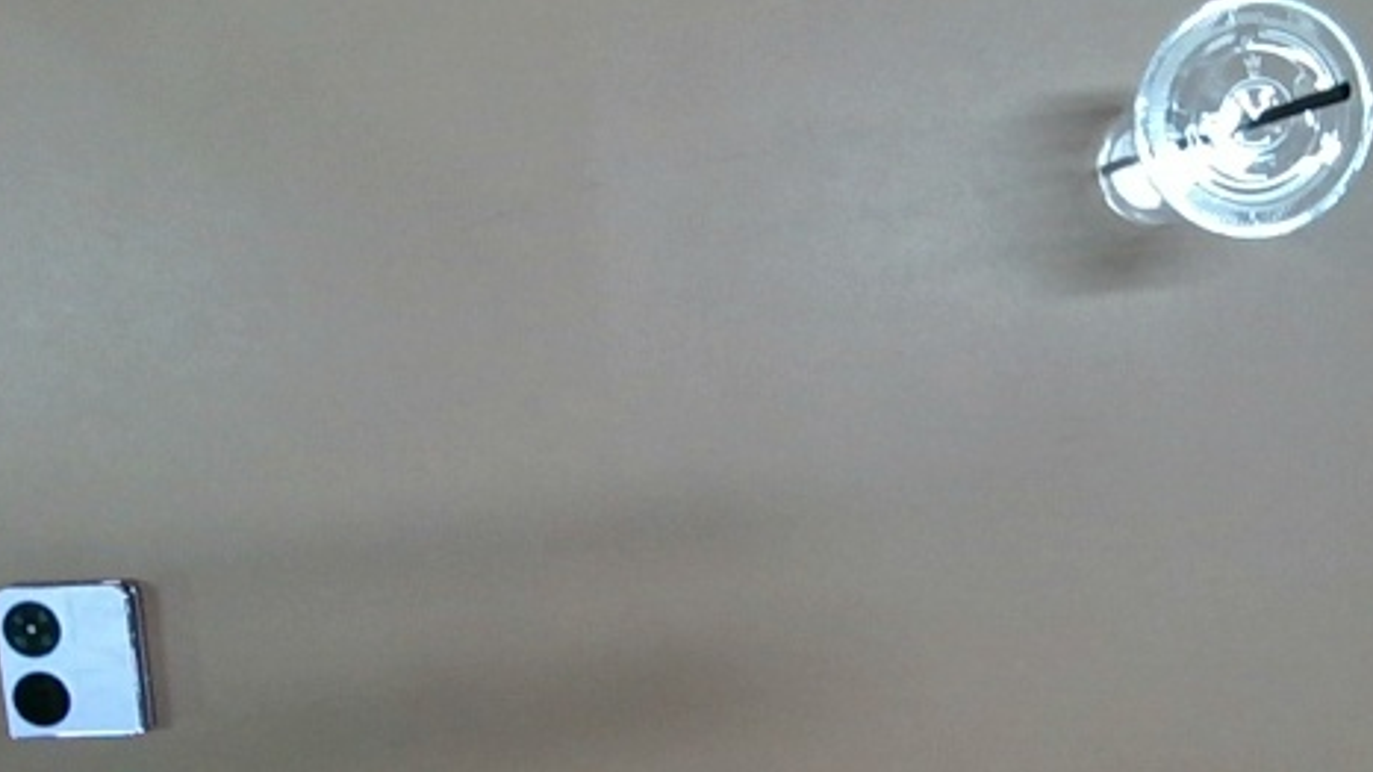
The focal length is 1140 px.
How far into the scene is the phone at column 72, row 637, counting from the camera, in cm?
Somewhere near 61.8 centimeters.
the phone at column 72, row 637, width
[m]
I'd estimate 0.080 meters.
